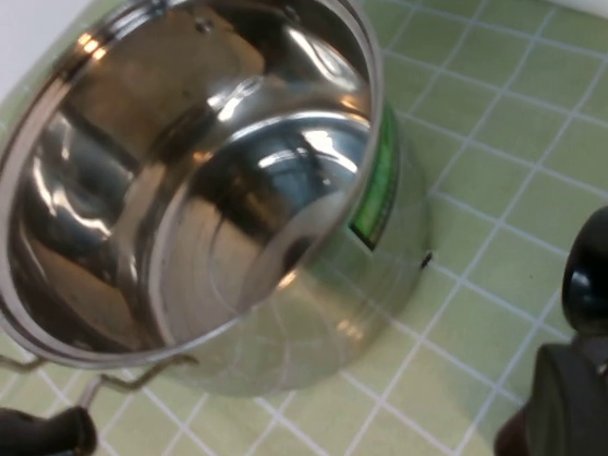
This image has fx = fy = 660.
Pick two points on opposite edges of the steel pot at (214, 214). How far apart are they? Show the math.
Real size: about 24.1 cm
Edge pixels: (130, 3), (254, 394)
Size in pixels = sqrt((254 - 130)^2 + (394 - 3)^2) = 410 px
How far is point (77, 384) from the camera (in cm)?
45.6
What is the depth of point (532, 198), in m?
0.400
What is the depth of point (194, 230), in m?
0.449
